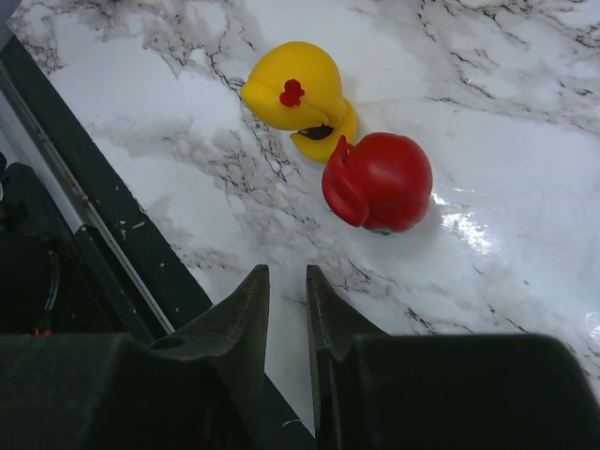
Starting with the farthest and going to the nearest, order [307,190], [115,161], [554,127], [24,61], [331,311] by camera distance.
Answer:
[24,61]
[115,161]
[307,190]
[554,127]
[331,311]

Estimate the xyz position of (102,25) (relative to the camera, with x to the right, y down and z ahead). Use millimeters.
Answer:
(-150, -151, 273)

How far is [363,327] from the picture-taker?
3.33 inches

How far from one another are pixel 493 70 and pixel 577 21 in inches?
1.36

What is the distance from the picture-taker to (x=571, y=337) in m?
0.126

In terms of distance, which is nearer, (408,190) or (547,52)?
(408,190)

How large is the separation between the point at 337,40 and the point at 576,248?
14.4 cm

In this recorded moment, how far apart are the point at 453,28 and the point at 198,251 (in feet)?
0.540

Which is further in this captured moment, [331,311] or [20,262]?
[20,262]

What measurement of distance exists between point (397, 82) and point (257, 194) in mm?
86

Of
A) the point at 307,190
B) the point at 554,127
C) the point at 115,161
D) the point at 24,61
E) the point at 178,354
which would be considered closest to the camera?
the point at 178,354

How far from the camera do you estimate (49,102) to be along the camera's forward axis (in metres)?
0.308

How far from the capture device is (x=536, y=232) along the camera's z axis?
13.7 centimetres

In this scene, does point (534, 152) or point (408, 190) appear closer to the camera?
point (408, 190)

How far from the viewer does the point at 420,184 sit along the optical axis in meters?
0.116

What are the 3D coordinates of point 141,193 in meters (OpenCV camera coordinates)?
(-0.097, -0.020, 0.221)

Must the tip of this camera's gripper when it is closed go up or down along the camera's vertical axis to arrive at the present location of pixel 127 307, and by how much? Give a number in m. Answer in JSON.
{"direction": "down", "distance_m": 0.026}

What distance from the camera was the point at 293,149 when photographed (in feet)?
0.609

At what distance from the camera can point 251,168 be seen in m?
0.194

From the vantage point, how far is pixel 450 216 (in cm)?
15.0

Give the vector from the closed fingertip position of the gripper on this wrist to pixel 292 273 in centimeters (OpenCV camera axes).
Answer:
(0.1, 0.2, 2.3)

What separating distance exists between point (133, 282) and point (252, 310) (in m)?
0.152

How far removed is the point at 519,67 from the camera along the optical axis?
15.1cm

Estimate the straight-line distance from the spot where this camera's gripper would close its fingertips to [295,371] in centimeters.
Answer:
4.6

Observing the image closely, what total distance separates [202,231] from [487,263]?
13.8 centimetres

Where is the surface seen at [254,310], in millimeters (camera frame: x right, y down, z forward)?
(-13, 23, 101)

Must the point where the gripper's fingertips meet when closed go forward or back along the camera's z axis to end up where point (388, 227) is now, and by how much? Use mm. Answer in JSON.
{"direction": "back", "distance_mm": 23}
